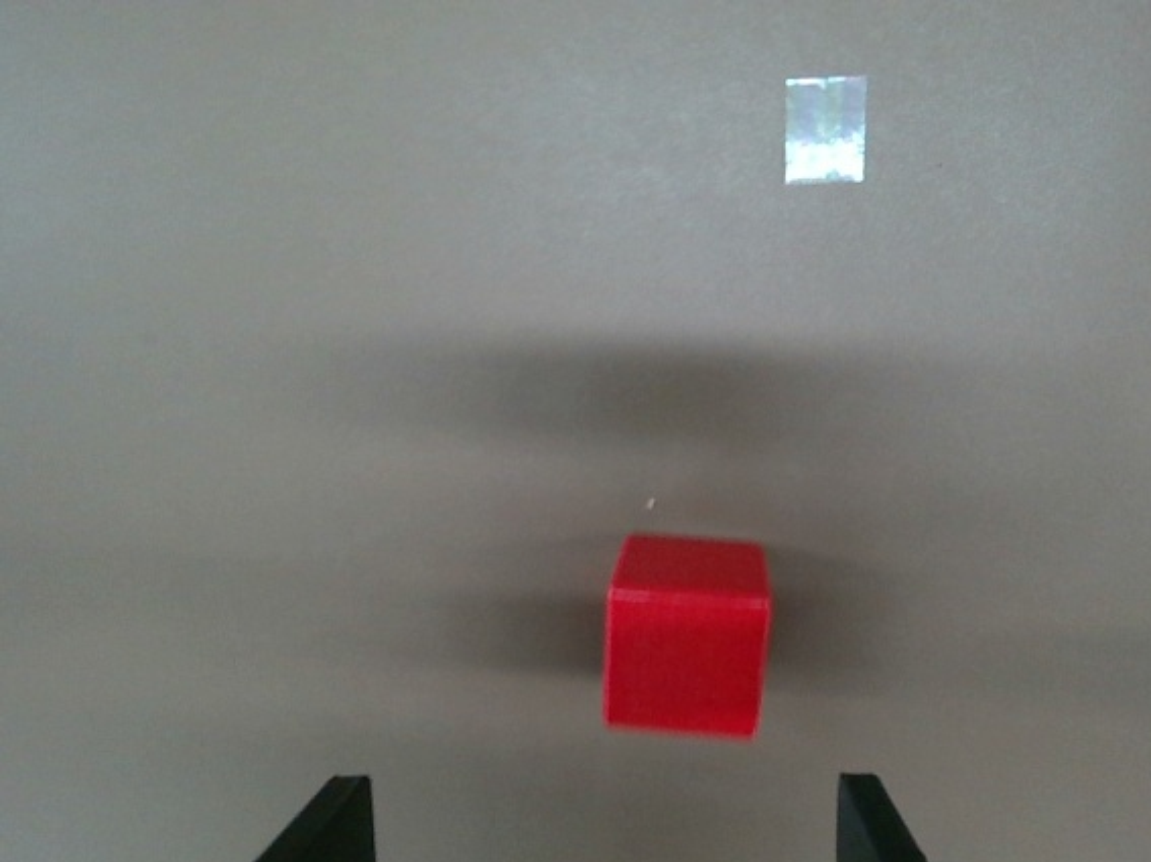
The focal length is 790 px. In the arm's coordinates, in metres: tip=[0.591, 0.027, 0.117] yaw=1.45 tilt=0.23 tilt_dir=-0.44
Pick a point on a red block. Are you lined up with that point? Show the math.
Red block: pixel (687, 619)
Going straight down, the gripper lands at: (640, 622)
Offset right in the picture ≈ 0.014 m
Offset up in the picture ≈ 0.001 m
Picture right, in the arm's axes = (cos(yaw), sin(yaw)) = (cos(1.45), sin(1.45)) = (0.121, 0.993)
Picture up, in the arm's axes = (-sin(yaw), cos(yaw)) = (-0.993, 0.121)
Move = offset right × picture right + offset up × picture up = 0.014 × (0.121, 0.993) + 0.001 × (-0.993, 0.121) = (0.001, 0.014) m
New position = tip + move = (0.591, 0.027) + (0.001, 0.014) = (0.592, 0.041) m
Distance to move = √(0.001² + 0.014²) = 0.014 m
Lined up (within 0.02 m)? 0.014 < 0.02, so yes
